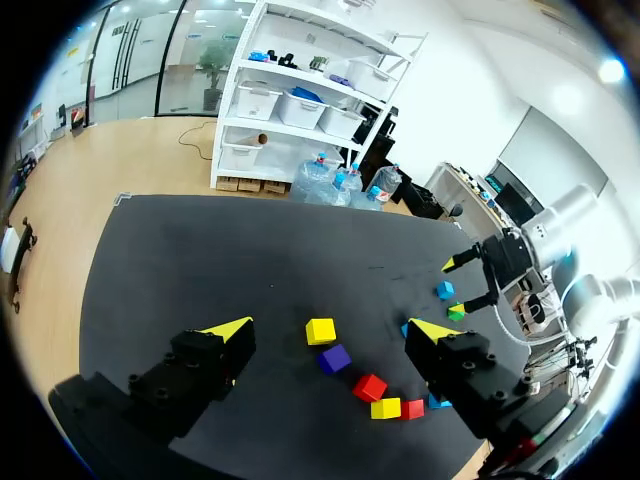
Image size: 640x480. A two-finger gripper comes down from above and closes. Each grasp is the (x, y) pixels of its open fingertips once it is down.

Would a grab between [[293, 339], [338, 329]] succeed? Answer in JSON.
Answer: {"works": true}

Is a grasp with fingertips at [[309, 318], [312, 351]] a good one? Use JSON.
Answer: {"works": true}

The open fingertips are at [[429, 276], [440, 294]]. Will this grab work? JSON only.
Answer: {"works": false, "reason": "finger_hits_object"}

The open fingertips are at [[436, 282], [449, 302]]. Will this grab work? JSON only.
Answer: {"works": true}

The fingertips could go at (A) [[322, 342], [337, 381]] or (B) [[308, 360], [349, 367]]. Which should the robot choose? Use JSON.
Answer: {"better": "B", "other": "blocked"}

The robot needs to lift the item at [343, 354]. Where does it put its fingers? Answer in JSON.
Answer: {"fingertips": [[313, 379], [345, 343]]}

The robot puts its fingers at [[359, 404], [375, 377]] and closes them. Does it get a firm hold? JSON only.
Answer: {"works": true}

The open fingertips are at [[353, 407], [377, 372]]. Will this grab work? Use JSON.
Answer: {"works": true}

